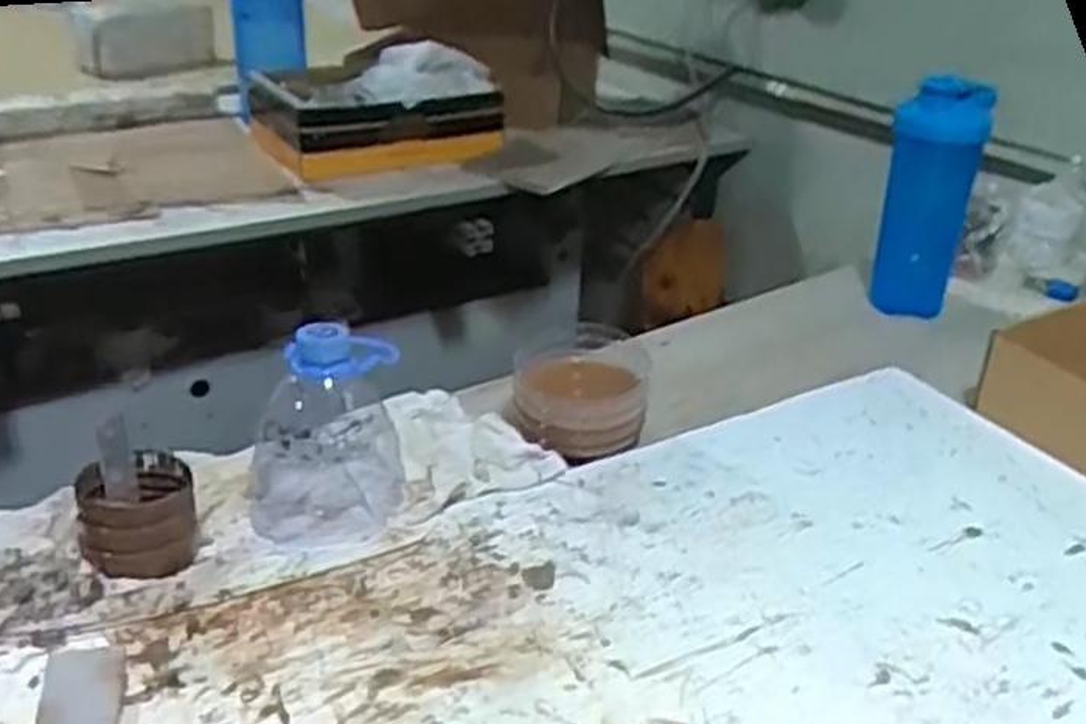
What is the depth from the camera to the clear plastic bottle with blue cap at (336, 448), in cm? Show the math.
Edges: (326, 321), (326, 546)
Real size parallel to the image plane ≈ 14.2 cm
Size in pixels = 546 − 321 = 225 px
Focal length ≈ 1040 px
Depth = focal length × real size ÷ size in pixels = 1040 × 14.2 ÷ 225 = 65.6 cm
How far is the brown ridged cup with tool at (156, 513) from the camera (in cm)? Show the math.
Edges: (135, 451), (135, 579)
Real size parallel to the image plane ≈ 7.6 cm
Size in pixels = 579 − 451 = 128 px
Depth = focal length × real size ÷ size in pixels = 1040 × 7.6 ÷ 128 = 61.8 cm
